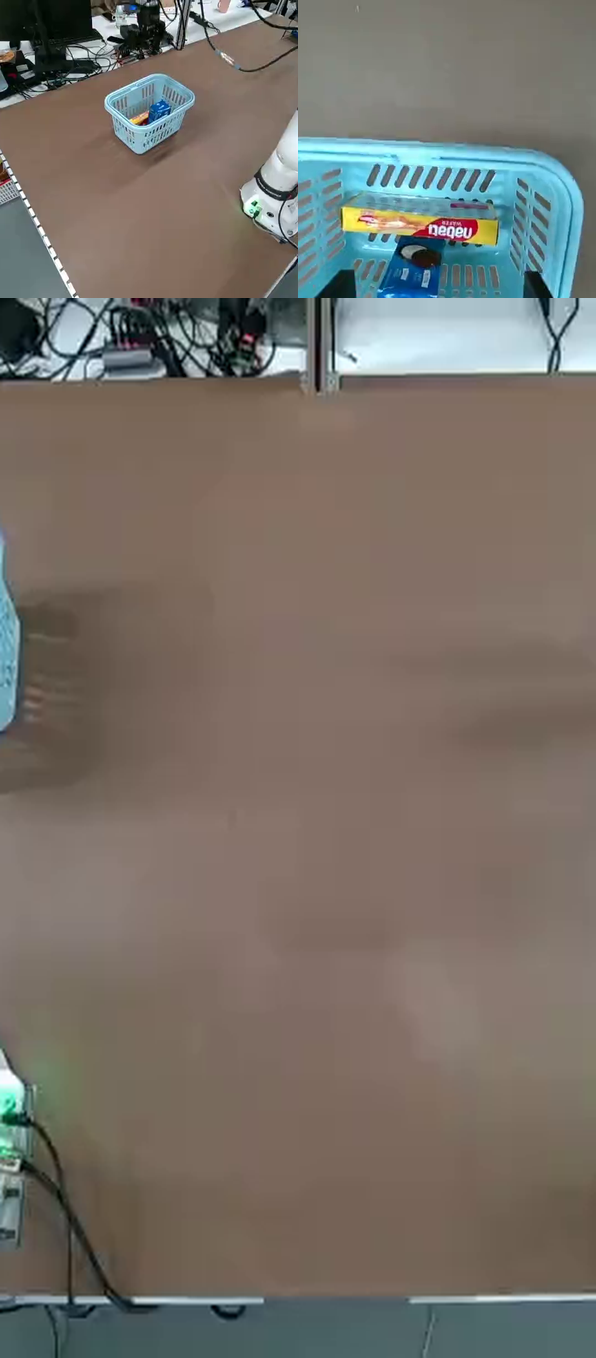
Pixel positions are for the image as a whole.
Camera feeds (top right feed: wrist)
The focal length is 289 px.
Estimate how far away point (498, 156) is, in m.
0.26
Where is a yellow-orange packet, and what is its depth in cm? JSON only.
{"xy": [419, 220], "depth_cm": 35.6}
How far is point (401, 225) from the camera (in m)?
0.36
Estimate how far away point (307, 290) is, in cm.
35.3
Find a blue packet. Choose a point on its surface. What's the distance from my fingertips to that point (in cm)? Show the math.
Where the fingertips would meet: pixel (441, 275), depth ~ 15.6 cm
Blue packet: pixel (407, 289), depth ~ 29.8 cm
Forward = object depth - fingertip depth = 29.8 - 15.6 = 14.2 cm
Right of the fingertips ~ -4.3 cm
Down from the fingertips ~ 6.1 cm
Straight-line distance = sqrt(forward**2 + right**2 + down**2) = sqrt(14.2**2 + (-4.3)**2 + 6.1**2) = 16.0 cm
